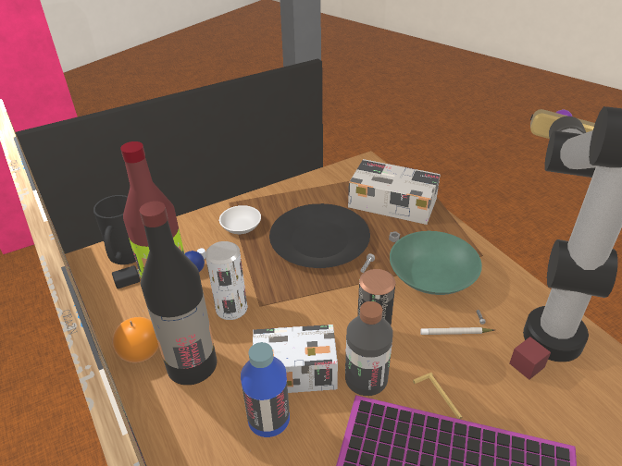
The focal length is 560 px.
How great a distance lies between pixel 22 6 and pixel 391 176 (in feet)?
4.602

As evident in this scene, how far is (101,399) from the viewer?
0.456 meters

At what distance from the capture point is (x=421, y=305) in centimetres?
94.6

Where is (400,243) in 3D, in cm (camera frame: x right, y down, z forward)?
(16.5, 2.0, 101.9)

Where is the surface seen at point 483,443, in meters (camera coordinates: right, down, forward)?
(0.229, 0.280, 0.731)

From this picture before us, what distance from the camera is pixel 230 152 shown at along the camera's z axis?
1.430 meters

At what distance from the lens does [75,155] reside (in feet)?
4.035

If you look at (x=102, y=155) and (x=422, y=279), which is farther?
(x=102, y=155)

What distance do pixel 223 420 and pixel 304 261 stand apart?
0.333 m

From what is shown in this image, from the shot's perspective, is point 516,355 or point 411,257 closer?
point 516,355

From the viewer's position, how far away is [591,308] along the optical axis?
76.43 inches

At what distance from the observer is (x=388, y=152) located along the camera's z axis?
9.103ft

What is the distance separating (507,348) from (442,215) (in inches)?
13.53

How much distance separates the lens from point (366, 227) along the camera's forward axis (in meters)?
1.082

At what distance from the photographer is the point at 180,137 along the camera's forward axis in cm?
133.5

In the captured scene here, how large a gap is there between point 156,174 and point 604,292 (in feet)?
3.311

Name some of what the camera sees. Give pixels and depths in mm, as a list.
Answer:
- plate (319, 236): 1086 mm
- hex key (441, 391): 807 mm
- bottle (368, 350): 746 mm
- mug (114, 228): 989 mm

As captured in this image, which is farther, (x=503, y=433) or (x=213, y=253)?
(x=213, y=253)
